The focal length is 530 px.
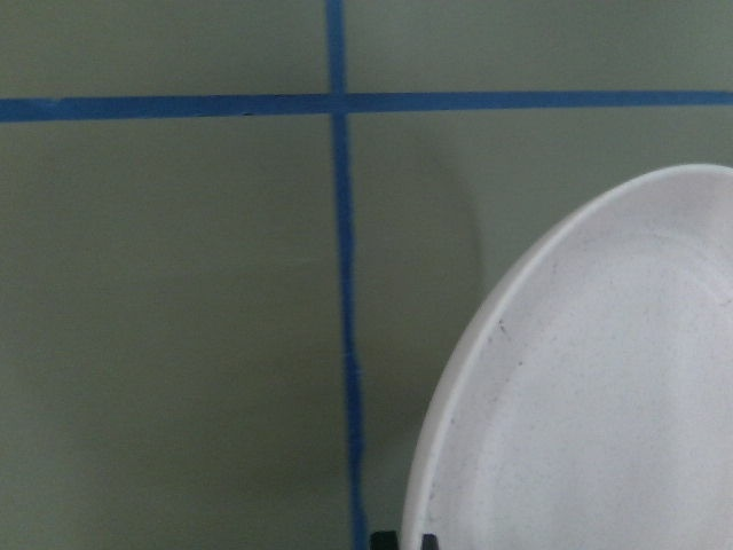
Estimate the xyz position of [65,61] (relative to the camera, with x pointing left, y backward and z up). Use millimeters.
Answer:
(129, -228, 93)

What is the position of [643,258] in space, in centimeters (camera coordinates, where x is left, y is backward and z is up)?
(-10.3, -19.9, 0.7)

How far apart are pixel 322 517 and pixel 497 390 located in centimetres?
15.8

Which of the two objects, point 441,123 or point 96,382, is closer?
point 96,382

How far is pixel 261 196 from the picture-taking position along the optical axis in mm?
260

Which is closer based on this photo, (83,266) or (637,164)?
(83,266)

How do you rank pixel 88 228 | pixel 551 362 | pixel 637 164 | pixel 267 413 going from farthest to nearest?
pixel 637 164 → pixel 267 413 → pixel 88 228 → pixel 551 362

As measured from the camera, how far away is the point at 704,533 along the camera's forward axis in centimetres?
22.0

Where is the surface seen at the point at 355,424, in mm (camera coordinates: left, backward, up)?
(6, -286, -78)

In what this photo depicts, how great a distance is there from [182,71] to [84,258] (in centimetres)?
9.5

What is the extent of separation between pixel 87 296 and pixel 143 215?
4.4 cm

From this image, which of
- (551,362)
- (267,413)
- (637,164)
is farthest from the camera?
(637,164)

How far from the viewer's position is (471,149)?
29.1 centimetres

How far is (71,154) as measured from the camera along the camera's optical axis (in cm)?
23.2

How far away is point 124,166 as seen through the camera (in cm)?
23.9

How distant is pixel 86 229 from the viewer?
9.33 inches

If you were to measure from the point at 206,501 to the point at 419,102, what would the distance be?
9.05 inches

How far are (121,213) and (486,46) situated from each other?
0.673 ft

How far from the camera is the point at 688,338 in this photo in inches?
8.45

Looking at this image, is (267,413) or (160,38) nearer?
(160,38)

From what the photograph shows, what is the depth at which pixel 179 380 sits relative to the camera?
25.6 cm

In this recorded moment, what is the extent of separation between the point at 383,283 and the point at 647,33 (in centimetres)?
22.4

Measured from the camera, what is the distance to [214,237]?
10.03 inches
